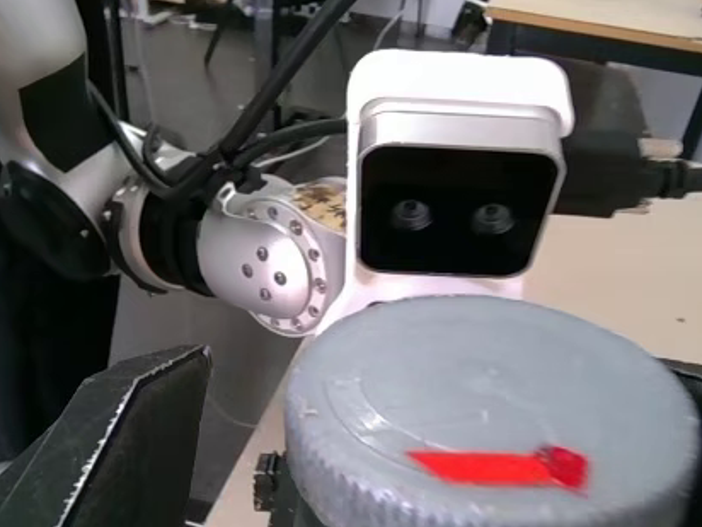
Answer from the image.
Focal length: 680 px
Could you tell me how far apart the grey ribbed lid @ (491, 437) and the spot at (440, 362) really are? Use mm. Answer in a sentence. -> The direct distance between the grey ribbed lid @ (491, 437) and the spot at (440, 362) works out to 15 mm.
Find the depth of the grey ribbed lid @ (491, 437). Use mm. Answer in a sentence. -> The grey ribbed lid @ (491, 437) has a depth from the camera of 73 mm.
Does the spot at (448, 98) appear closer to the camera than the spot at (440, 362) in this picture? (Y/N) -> N
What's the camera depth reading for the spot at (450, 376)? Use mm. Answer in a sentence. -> The spot at (450, 376) has a depth from the camera of 83 mm.
